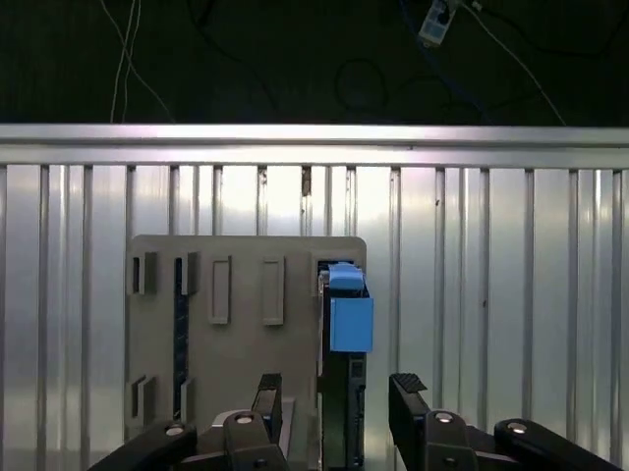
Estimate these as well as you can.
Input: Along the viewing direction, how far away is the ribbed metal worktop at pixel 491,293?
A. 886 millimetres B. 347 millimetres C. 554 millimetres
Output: B. 347 millimetres
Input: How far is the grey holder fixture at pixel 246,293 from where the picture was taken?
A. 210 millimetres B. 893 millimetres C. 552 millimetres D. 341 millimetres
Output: D. 341 millimetres
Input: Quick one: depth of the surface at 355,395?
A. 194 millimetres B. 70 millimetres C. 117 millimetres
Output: A. 194 millimetres
